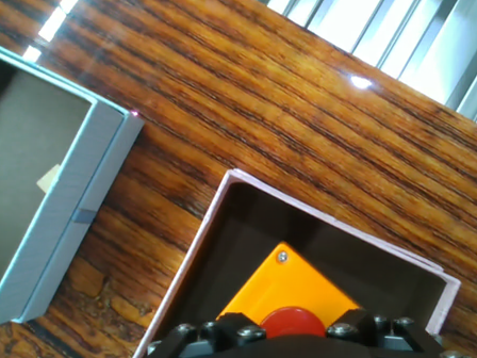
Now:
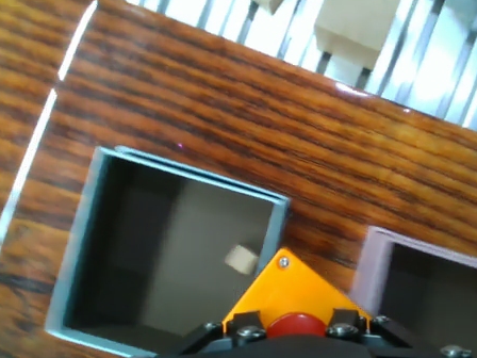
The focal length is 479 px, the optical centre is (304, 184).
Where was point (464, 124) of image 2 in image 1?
[384, 67]
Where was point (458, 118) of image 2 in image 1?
[378, 59]
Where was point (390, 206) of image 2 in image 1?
[272, 154]
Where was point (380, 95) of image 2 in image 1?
[287, 13]
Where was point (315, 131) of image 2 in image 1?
[196, 45]
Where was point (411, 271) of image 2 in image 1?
[283, 238]
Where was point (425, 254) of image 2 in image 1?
[304, 219]
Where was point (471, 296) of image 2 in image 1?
[352, 282]
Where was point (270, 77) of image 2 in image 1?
out of view
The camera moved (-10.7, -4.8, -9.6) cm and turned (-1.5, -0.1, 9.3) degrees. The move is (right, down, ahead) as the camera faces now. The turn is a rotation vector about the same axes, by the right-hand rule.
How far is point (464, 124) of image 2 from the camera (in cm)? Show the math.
Match in image 1: (384, 67)
Lens distortion: small
With the camera's turn undone = (384, 67) rotated by (1.5, 0.1, -9.3) degrees = (364, 42)
Shift in x = 364 - 464 = -100 px
Pixels from centre = 364 - 304 = 60 px
Depth = (focal length * move right - pixels from centre * move ahead) / shift = (479 * (-10.7) - 60 * (-9.6)) / (-100) = (-5125.3 - (-576)) / (-100) = -4549.3 / (-100) = 45.5 cm
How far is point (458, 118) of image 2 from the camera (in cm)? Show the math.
Match in image 1: (378, 59)
Lens distortion: small
With the camera's turn undone = (378, 59) rotated by (1.5, 0.1, -9.3) degrees = (357, 35)
Shift in x = 357 - 458 = -101 px
Pixels from centre = 357 - 304 = 53 px
Depth = (focal length * move right - pixels from centre * move ahead) / shift = (479 * (-10.7) - 53 * (-9.6)) / (-101) = (-5125.3 - (-508.8)) / (-101) = -4616.5 / (-101) = 45.7 cm
